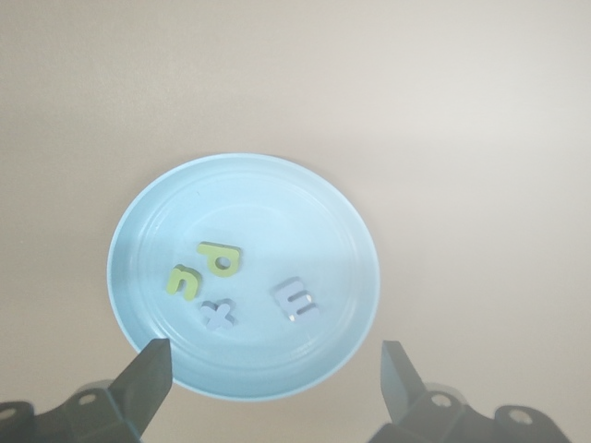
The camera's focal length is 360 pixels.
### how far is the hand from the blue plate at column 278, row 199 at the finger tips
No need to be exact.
The blue plate at column 278, row 199 sits 131 mm from the gripper's fingertips.

